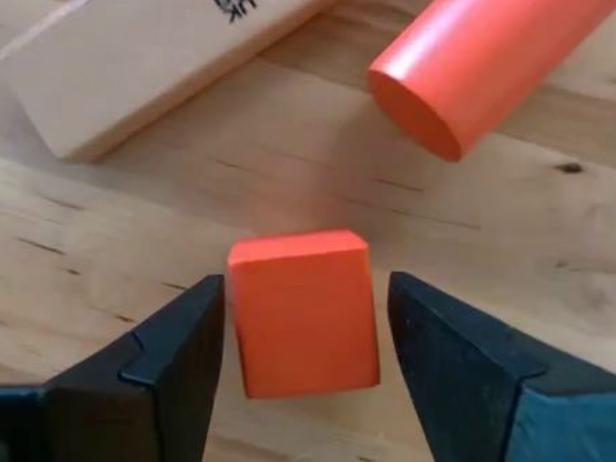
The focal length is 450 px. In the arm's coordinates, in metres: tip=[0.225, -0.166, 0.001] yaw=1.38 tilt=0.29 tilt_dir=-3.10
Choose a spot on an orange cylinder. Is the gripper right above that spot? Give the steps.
Orange cylinder: pixel (505, 43)
Spot straight below the gripper: (312, 292)
Offset right in the image ≈ 0.038 m
Offset up in the image ≈ 0.055 m
Image right, in the arm's axes = (cos(yaw), sin(yaw)) = (cos(1.38), sin(1.38)) = (0.190, 0.982)
Image up, in the arm's axes = (-sin(yaw), cos(yaw)) = (-0.982, 0.190)
Move = offset right × image right + offset up × image up = 0.038 × (0.190, 0.982) + 0.055 × (-0.982, 0.190) = (-0.047, 0.048) m
Goal = tip + move = (0.225, -0.166) + (-0.047, 0.048) = (0.178, -0.118) m
Length of the move = √((-0.047)² + 0.048²) = 0.067 m
Lined up (within 0.02 m)? 0.067 ≥ 0.02, so no
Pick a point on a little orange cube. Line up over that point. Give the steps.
Little orange cube: pixel (302, 312)
Spot straight below the gripper: (312, 292)
Offset right in the image ≈ -0.003 m
Offset up in the image ≈ -0.001 m
Image right, in the arm's axes = (cos(yaw), sin(yaw)) = (cos(1.38), sin(1.38)) = (0.190, 0.982)
Image up, in the arm's axes = (-sin(yaw), cos(yaw)) = (-0.982, 0.190)
Move = offset right × image right + offset up × image up = -0.003 × (0.190, 0.982) + (-0.001) × (-0.982, 0.190) = (0.000, -0.003) m
Goal = tip + move = (0.225, -0.166) + (0.000, -0.003) = (0.225, -0.169) m
Length of the move = √(0.000² + (-0.003)²) = 0.003 m
Lined up to begin with (within 0.02 m)? 0.003 < 0.02, so yes
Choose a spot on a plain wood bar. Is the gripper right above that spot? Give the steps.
Plain wood bar: pixel (181, 37)
Spot straight below the gripper: (312, 292)
Offset right in the image ≈ -0.031 m
Offset up in the image ≈ 0.059 m
Image right, in the arm's axes = (cos(yaw), sin(yaw)) = (cos(1.38), sin(1.38)) = (0.190, 0.982)
Image up, in the arm's axes = (-sin(yaw), cos(yaw)) = (-0.982, 0.190)
Move = offset right × image right + offset up × image up = -0.031 × (0.190, 0.982) + 0.059 × (-0.982, 0.190) = (-0.064, -0.019) m
Goal = tip + move = (0.225, -0.166) + (-0.064, -0.019) = (0.161, -0.185) m
Length of the move = √((-0.064)² + (-0.019)²) = 0.067 m
Lined up (within 0.02 m)? 0.067 ≥ 0.02, so no
